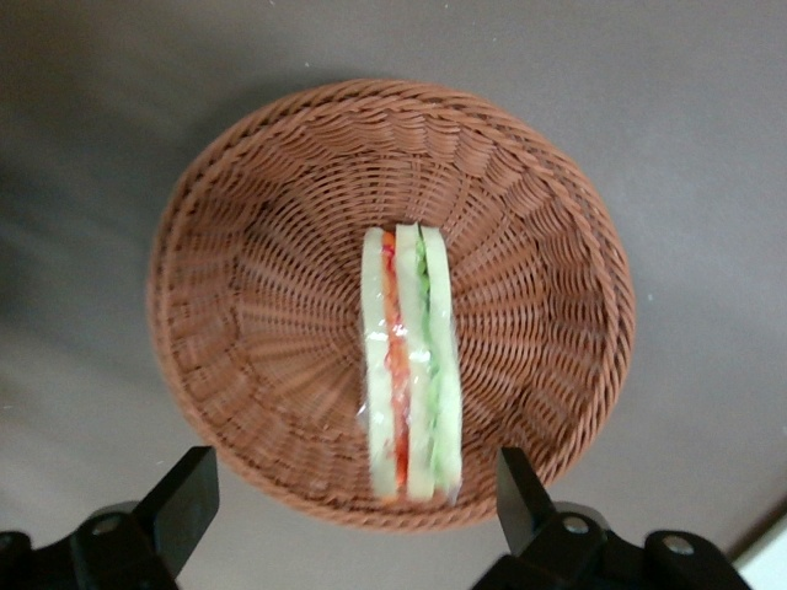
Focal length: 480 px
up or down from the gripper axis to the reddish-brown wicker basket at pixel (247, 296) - Up
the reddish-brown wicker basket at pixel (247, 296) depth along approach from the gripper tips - 17.6 centimeters
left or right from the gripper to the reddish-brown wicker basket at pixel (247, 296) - Left
